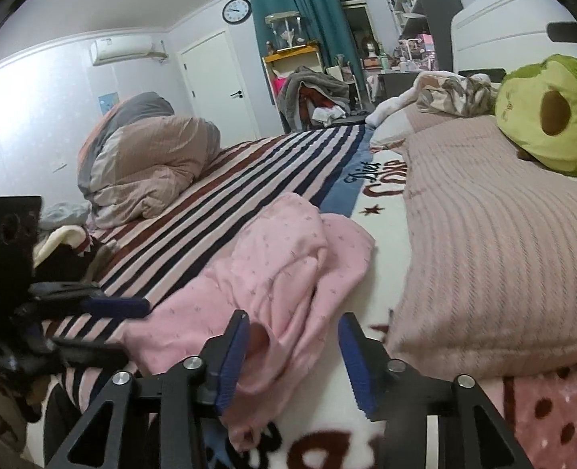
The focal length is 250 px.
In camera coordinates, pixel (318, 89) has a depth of 1735 millimeters.
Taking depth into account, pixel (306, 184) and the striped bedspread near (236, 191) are 206 millimeters apart.
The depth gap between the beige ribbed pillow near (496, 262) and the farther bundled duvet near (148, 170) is 620 millimeters.
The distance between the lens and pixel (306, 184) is 586 millimeters.
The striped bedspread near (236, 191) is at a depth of 671 millimeters.
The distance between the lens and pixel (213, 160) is 1116 millimeters.
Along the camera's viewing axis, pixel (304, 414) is 151 millimeters out.
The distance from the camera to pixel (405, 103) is 814 millimeters.
